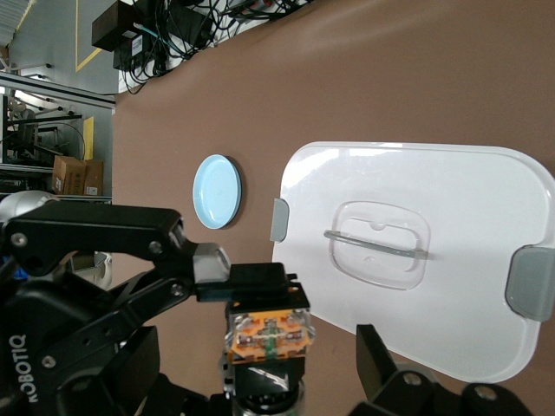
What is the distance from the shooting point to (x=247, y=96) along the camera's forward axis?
0.767m

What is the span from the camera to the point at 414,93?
20.23 inches

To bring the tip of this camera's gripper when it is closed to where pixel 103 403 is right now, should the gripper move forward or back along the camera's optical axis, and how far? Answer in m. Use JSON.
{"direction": "back", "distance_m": 0.070}

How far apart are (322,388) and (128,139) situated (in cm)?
100.4

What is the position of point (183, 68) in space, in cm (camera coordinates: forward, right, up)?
(94.7, -27.2, 39.9)

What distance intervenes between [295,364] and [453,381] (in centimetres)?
39.6

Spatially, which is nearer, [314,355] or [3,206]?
[3,206]

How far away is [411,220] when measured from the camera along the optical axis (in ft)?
1.202

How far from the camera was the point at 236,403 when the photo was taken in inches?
6.39

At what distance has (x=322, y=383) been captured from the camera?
24.55 inches

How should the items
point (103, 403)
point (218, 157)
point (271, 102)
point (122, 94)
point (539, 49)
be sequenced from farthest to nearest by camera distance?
1. point (122, 94)
2. point (218, 157)
3. point (271, 102)
4. point (539, 49)
5. point (103, 403)

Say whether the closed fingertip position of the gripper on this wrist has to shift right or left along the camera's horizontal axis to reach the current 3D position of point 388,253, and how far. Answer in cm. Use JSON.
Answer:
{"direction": "right", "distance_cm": 13.5}

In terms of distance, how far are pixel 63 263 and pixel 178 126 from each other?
2.851 feet

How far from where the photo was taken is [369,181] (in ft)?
1.311

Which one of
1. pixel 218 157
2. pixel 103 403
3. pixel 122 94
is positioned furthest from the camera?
pixel 122 94

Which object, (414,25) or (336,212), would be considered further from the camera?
(414,25)

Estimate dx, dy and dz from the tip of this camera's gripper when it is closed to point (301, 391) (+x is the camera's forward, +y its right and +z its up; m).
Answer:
(0.002, 0.022, -0.031)

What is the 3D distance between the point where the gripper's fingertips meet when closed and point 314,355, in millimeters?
528

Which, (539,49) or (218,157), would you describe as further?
(218,157)

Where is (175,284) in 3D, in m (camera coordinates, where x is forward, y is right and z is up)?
(0.148, -0.046, -0.033)

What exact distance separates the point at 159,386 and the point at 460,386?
414 mm

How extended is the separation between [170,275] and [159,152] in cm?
95.2

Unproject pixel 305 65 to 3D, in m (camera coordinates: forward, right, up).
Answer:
(0.657, 0.052, 0.283)

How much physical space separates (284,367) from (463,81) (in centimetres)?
48.0

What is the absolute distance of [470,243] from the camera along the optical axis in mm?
327

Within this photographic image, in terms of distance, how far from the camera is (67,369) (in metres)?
0.148

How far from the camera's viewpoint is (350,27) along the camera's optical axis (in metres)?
0.591
